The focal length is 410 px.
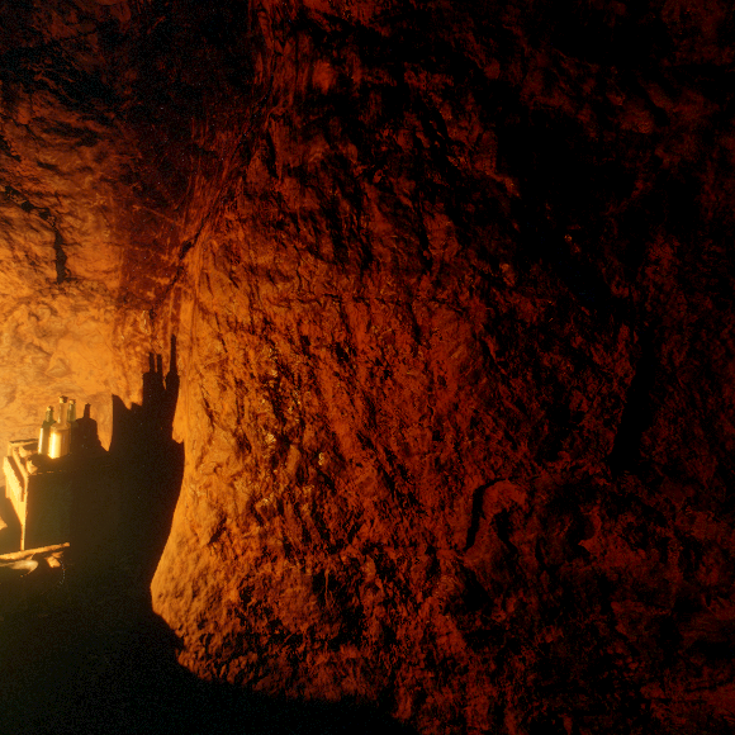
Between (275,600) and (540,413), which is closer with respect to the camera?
(540,413)

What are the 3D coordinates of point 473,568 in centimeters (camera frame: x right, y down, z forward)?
(47, 91, 181)

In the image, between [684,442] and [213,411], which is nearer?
[684,442]

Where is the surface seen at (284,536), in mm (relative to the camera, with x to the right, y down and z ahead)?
(-461, 939, 2205)

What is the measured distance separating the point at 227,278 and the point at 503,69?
5.34 feet

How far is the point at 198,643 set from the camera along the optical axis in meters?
2.22

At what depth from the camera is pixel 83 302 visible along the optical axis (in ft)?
12.2

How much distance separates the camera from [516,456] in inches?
62.2

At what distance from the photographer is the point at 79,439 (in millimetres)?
2883

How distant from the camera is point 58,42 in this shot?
3.39 meters

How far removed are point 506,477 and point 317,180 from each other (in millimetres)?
1493

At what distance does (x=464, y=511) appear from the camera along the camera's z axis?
5.80ft

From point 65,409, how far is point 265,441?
167cm

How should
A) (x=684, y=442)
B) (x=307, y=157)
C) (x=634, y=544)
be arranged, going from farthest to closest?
(x=307, y=157)
(x=634, y=544)
(x=684, y=442)

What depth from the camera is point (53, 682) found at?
2276mm

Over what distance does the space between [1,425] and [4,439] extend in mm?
138

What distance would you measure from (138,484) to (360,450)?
2727mm

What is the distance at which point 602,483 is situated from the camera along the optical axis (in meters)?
1.48

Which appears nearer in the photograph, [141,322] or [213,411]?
[213,411]

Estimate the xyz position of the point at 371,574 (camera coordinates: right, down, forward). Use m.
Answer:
(0.02, 1.07, 2.05)

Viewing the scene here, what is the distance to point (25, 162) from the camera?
333 centimetres

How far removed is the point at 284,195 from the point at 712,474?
2.03 metres

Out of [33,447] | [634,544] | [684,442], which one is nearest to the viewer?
[684,442]
